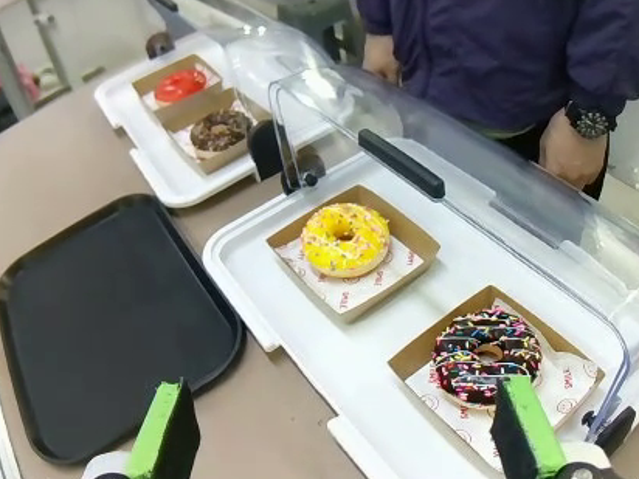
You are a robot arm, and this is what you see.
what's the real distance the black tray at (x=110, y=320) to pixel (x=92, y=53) 262.8cm
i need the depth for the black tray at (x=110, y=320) 61.8cm
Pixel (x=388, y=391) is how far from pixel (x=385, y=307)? 9.4cm
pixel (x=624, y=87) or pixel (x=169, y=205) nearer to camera Pixel (x=624, y=87)
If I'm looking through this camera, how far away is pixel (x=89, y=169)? 84.4cm
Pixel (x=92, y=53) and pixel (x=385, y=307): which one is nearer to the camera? Pixel (x=385, y=307)
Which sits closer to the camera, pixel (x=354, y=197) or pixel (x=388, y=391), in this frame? Pixel (x=388, y=391)
